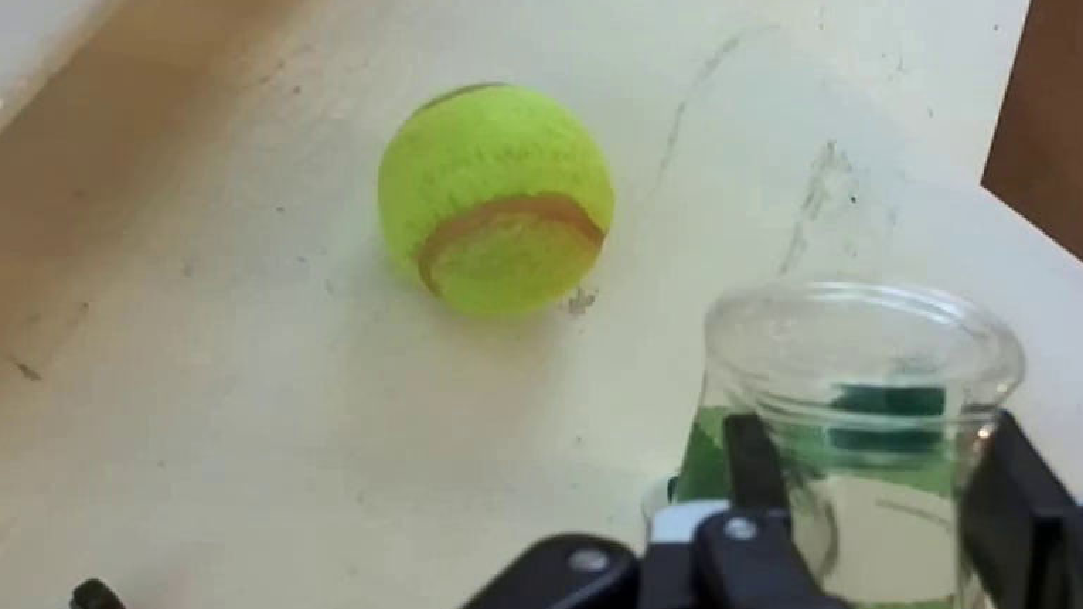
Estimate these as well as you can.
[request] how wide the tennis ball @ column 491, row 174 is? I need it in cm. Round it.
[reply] 6 centimeters.
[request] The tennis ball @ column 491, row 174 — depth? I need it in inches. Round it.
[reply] 10 inches.
